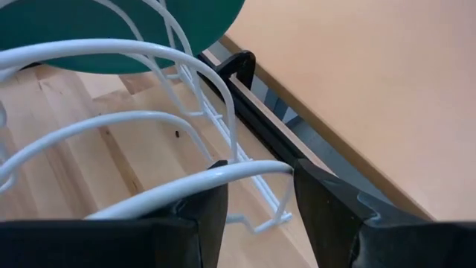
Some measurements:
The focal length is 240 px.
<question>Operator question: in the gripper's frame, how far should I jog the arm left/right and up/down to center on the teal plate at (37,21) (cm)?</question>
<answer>left 16.2 centimeters / up 7.0 centimeters</answer>
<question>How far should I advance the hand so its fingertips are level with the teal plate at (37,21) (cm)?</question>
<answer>10.4 centimeters</answer>
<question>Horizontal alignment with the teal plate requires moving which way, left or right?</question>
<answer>left</answer>
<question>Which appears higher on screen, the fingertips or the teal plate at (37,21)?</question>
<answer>the teal plate at (37,21)</answer>
